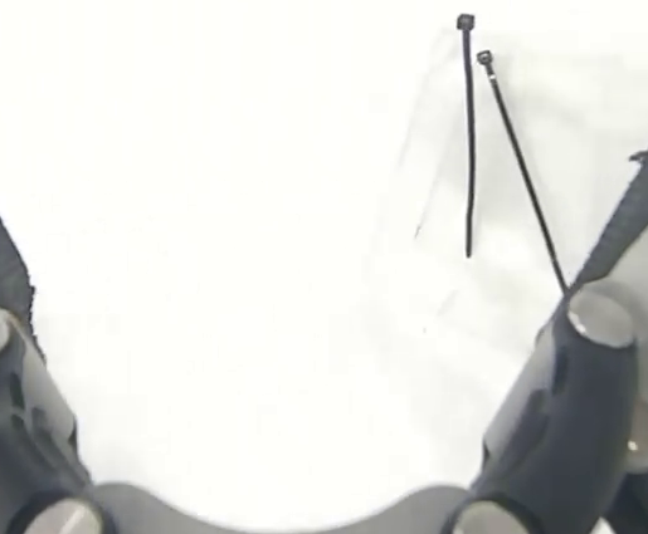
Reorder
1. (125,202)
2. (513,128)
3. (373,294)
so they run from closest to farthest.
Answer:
(513,128) → (373,294) → (125,202)

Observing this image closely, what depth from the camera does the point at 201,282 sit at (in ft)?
1.00

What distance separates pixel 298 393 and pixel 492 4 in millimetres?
197

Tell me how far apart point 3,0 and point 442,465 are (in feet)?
1.18

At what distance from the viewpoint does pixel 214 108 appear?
0.874 ft

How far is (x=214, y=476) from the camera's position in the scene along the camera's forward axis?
13.47 inches

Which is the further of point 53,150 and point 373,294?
point 53,150

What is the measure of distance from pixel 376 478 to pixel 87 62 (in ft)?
0.87

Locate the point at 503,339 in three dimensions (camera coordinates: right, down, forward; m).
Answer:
(0.070, 0.024, 0.231)

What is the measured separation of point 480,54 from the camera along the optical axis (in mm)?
197

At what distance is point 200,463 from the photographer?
13.60 inches

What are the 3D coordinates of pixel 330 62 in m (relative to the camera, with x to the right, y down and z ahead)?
(0.005, -0.089, 0.229)

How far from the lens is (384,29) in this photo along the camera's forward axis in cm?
21.4

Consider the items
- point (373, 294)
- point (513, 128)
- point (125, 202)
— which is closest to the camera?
point (513, 128)

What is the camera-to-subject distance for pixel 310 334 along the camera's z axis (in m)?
0.28

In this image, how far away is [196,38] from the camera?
25.9 cm

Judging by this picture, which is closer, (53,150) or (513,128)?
(513,128)

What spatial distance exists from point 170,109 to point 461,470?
214 mm

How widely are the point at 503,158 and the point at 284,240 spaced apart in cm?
10.7

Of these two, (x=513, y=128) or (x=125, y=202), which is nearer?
(x=513, y=128)

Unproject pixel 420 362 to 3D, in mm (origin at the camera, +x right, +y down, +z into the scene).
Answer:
(42, 36, 252)

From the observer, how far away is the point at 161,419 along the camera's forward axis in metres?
0.35

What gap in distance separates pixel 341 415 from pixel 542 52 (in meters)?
0.18
